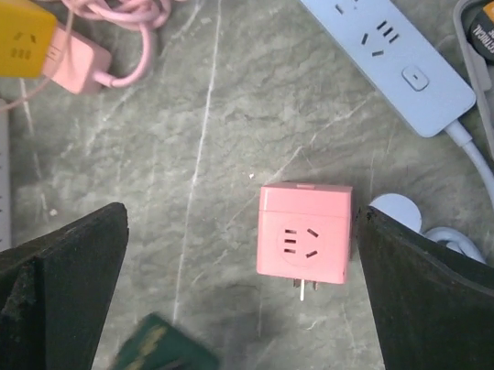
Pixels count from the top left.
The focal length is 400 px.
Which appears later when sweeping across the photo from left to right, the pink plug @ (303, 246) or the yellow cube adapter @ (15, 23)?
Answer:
the pink plug
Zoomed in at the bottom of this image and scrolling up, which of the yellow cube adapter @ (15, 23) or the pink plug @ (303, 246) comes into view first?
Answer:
the pink plug
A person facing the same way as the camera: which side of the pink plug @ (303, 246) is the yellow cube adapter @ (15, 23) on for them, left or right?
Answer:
left
